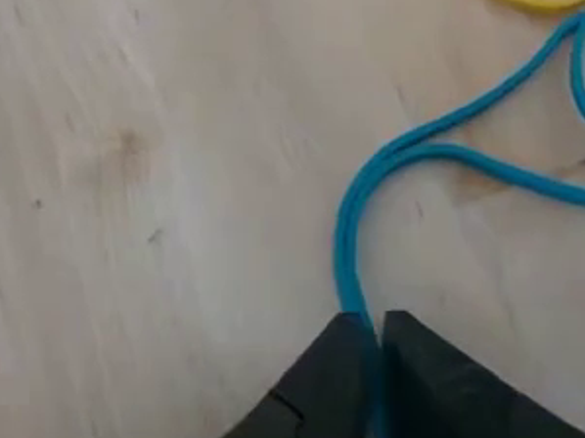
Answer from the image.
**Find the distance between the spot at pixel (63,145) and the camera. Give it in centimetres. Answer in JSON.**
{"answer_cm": 10}

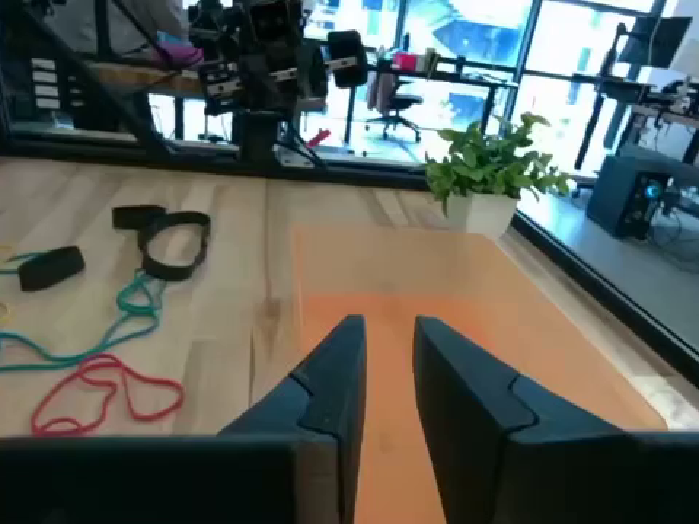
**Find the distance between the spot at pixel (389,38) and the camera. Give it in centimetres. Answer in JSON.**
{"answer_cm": 405}

